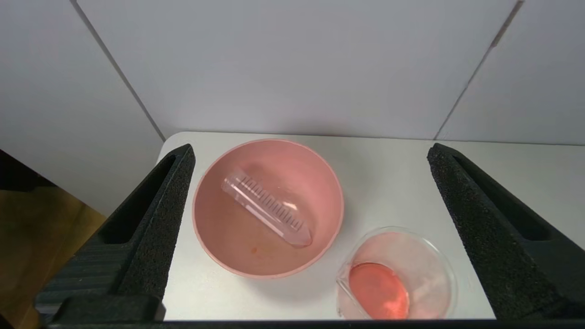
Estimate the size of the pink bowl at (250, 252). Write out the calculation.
Real span: about 14.9 cm
Opposite edges: (193, 208), (343, 208)
Span in the image = 343 - 193 = 150 px
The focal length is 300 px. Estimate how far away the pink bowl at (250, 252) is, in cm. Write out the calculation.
Depth = focal length * real span / span in the image = 300 * 14.9 / 150 = 29.8 cm
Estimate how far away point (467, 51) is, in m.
0.293
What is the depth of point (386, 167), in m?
0.393
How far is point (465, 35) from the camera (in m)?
0.278
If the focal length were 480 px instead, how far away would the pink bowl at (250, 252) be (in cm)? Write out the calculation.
Depth = focal length * real span / span in the image = 480 * 14.9 / 150 = 47.7 cm
